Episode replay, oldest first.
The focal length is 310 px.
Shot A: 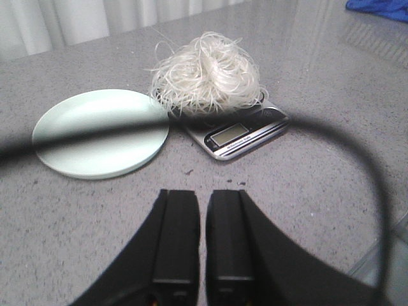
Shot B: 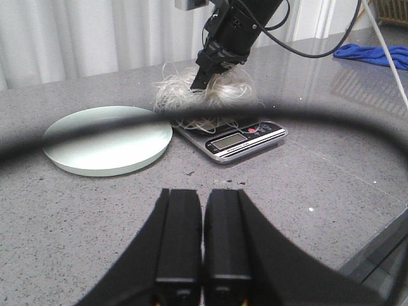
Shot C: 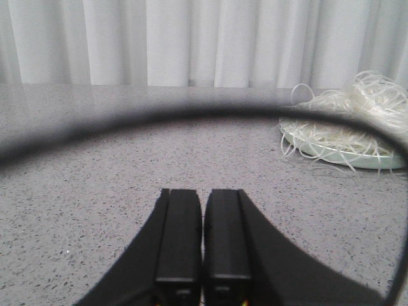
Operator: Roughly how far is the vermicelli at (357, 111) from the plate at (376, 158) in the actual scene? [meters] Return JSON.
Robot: {"estimate_m": 0.056}
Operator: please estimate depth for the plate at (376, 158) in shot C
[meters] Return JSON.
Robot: {"estimate_m": 0.328}
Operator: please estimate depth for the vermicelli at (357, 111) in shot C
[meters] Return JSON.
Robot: {"estimate_m": 0.348}
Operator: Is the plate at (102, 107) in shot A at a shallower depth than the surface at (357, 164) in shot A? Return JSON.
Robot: {"estimate": false}
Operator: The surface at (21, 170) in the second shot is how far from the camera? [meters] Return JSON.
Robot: {"estimate_m": 0.419}
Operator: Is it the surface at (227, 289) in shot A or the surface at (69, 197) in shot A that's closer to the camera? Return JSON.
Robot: {"estimate": "surface at (227, 289) in shot A"}
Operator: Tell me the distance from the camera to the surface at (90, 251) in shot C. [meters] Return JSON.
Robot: {"estimate_m": 0.224}
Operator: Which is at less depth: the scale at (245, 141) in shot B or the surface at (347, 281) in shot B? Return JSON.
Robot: {"estimate": "surface at (347, 281) in shot B"}
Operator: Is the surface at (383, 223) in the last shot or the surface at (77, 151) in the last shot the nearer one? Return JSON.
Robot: {"estimate": "surface at (383, 223) in the last shot"}
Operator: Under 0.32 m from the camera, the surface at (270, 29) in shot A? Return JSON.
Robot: {"estimate": false}
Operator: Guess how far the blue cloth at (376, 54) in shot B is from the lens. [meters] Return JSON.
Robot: {"estimate_m": 0.939}
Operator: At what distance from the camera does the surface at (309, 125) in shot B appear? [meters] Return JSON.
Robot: {"estimate_m": 0.564}
